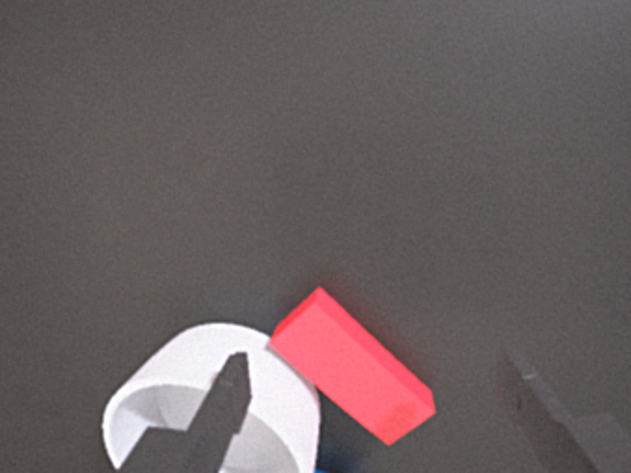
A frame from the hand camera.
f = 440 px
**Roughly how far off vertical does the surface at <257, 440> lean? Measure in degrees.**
roughly 90 degrees

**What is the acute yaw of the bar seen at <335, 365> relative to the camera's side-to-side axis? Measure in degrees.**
roughly 45 degrees

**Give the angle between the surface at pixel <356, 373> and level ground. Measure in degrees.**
roughly 0 degrees

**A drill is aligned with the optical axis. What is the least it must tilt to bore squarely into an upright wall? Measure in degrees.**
roughly 75 degrees

